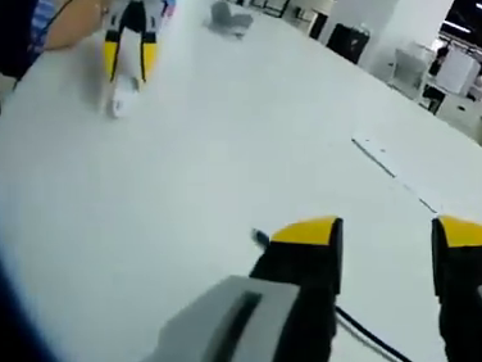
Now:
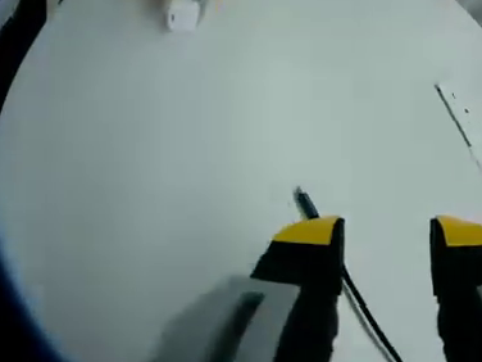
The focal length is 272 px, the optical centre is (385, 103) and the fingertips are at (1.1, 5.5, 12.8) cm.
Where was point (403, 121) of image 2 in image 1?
[329, 169]
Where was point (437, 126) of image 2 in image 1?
[361, 171]
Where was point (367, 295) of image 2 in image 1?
[347, 309]
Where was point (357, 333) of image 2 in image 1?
[349, 340]
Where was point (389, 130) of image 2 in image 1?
[318, 178]
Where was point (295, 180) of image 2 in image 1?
[247, 225]
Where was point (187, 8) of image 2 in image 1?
[126, 95]
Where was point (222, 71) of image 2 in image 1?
[165, 147]
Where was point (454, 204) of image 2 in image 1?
[400, 229]
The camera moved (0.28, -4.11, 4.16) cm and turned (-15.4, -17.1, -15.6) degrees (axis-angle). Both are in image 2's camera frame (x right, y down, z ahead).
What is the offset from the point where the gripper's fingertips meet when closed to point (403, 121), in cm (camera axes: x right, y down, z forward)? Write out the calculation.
In image 1: (329, 169)
Lens distortion: small
With the camera's turn undone = (329, 169) rotated by (15.4, 17.1, 15.6) degrees = (406, 89)
Shift in y = 89 - 121 = -32 px
Pixels from centre = 89 - 103 = -14 px
Depth = (focal length × move down - pixels from centre × move ahead) / shift = (272 × (-4.11) - (-14) × 4.16) / (-32) = (-1117.92 - (-58.24)) / (-32) = -1059.68 / (-32) = 33.1 cm
Right of the camera = (x - centre x) × depth / focal length = (403 - 385) × 33.1 / 272 = 2.2 cm
Down from the camera = (y - centre y) × depth / focal length = (121 - 103) × 33.1 / 272 = 2.2 cm
Offset = (right, down, depth) - fingertips = (2.2, 2.2, 33.1) - (1.1, 5.5, 12.8) = (1.1, -3.3, 20.3) cm
Is that point where the fingertips would close? no
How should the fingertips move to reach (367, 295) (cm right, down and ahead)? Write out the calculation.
In image 1: (347, 309)
Lens distortion: large, but it has little effect on this depth
With the camera's turn undone = (347, 309) rotated by (15.4, 17.1, 15.6) degrees = (391, 205)
Shift in y = 205 - 295 = -90 px
Pixels from centre = 205 - 103 = 102 px
Depth = (focal length × move down - pixels from centre × move ahead) / shift = (272 × (-4.11) - 102 × 4.16) / (-90) = (-1117.92 - 424.32) / (-90) = -1542.24 / (-90) = 17.1 cm
Right of the camera ≈ -1.4 cm
Down from the camera ≈ 14.9 cm
Offset = (right, down, depth) - fingertips = (-1.4, 14.9, 17.1) - (1.1, 5.5, 12.8) = (-2.5, 9.4, 4.3) cm
Is that point where the fingertips would close? no
